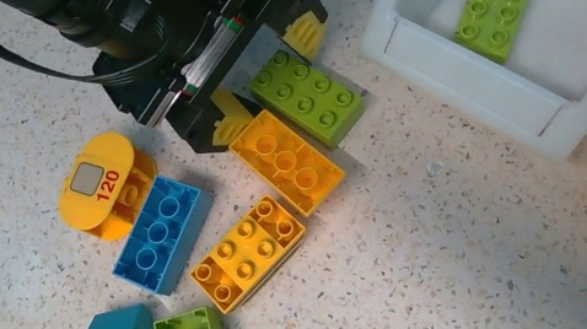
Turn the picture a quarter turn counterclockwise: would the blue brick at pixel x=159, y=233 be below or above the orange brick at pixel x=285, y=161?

Below.

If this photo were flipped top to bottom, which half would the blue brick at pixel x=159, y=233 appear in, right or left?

Left.

